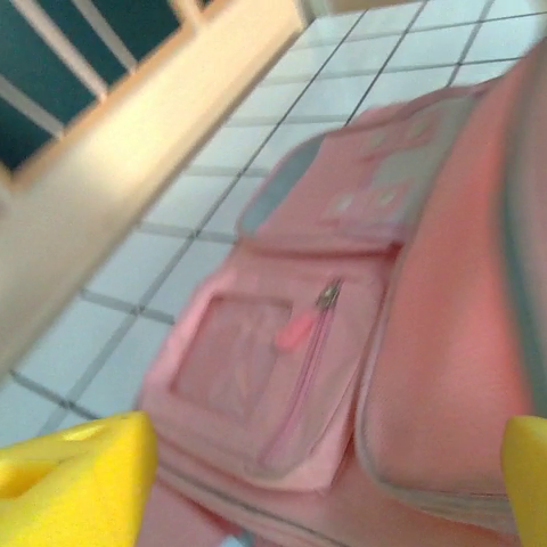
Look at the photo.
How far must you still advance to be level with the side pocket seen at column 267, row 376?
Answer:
4.8 in
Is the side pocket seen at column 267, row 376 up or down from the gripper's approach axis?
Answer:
Down
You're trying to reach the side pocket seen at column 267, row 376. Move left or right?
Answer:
Left
